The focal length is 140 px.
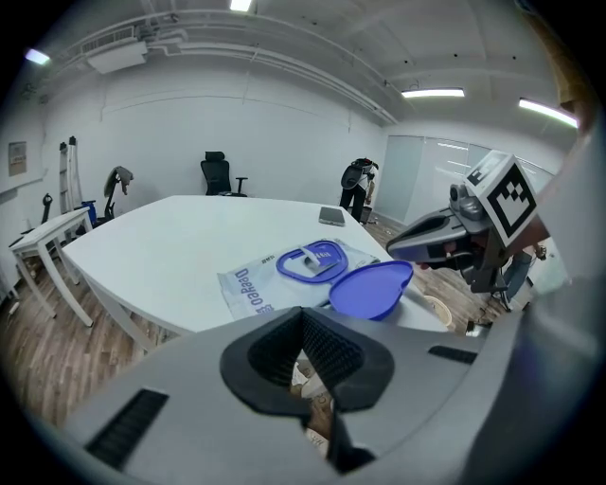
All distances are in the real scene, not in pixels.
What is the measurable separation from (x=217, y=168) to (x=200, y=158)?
368 millimetres

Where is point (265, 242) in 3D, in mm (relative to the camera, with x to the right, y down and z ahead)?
(-68, 6, 266)

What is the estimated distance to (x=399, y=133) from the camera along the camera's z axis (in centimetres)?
303.6

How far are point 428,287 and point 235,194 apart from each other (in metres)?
2.999

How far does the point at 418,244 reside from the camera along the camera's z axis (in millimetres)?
137

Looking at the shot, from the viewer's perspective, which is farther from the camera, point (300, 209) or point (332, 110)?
point (332, 110)

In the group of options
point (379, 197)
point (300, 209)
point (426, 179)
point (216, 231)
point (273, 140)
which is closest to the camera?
point (216, 231)

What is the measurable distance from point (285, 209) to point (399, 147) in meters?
4.641

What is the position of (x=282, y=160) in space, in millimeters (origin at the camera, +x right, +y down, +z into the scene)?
(-373, -1559, 2582)

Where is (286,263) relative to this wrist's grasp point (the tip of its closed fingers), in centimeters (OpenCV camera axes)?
(-2.7, -2.3, 6.7)

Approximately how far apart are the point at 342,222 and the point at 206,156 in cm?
242.2

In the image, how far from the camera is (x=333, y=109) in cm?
250.3

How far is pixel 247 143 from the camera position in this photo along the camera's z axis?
2139mm

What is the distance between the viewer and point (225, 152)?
2.031m

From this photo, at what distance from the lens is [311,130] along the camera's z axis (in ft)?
8.292

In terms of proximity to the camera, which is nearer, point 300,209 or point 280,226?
point 280,226

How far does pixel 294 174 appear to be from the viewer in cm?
282.6

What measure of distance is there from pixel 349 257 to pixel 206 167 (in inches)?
98.12

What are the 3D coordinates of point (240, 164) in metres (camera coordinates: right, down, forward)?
(-1.075, -1.343, 2.254)

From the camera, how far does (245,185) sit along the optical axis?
246.5 cm

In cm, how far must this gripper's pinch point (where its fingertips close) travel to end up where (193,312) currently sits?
12.4

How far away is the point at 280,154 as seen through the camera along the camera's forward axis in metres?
2.507

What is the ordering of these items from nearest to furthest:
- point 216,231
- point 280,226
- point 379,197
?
point 216,231, point 280,226, point 379,197

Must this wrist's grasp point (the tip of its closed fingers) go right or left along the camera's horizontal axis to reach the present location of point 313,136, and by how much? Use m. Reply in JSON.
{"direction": "right", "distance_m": 0.248}

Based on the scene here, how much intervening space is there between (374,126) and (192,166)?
14.922ft

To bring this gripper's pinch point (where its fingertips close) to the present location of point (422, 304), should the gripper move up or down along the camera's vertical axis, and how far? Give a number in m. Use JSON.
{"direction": "down", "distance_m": 0.043}

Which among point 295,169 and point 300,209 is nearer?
point 300,209
